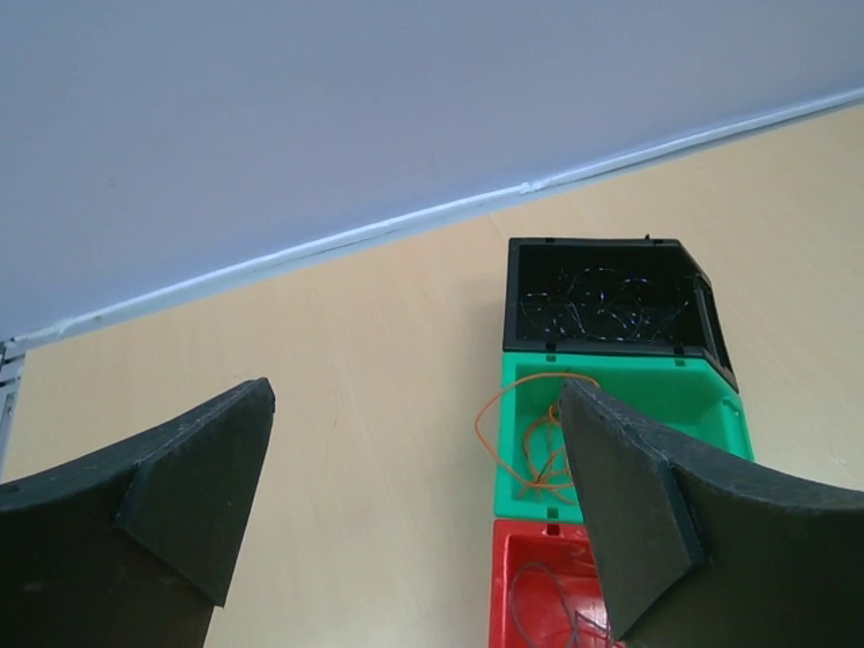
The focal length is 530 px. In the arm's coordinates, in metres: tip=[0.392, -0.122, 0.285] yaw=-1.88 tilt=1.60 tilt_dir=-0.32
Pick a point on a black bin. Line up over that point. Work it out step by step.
Black bin: at (583, 296)
Where the gripper would land: (468, 613)
Offset right in the image ≈ 0.115 m
Offset up in the image ≈ 0.240 m
Image right, in the arm's axes = (cos(yaw), sin(yaw)) = (cos(-1.88), sin(-1.88)) = (-0.304, -0.953)
Image up, in the arm's axes = (-sin(yaw), cos(yaw)) = (0.953, -0.304)
Move = offset right * image right + offset up * image up = 0.115 * (-0.304, -0.953) + 0.240 * (0.953, -0.304) = (0.194, -0.183) m
New position = tip + move = (0.392, -0.122) + (0.194, -0.183) = (0.586, -0.305) m
Length of the move = sqrt(0.194^2 + (-0.183)^2) = 0.267 m
Lined up already (within 0.02 m)? 0.267 >= 0.02, so no
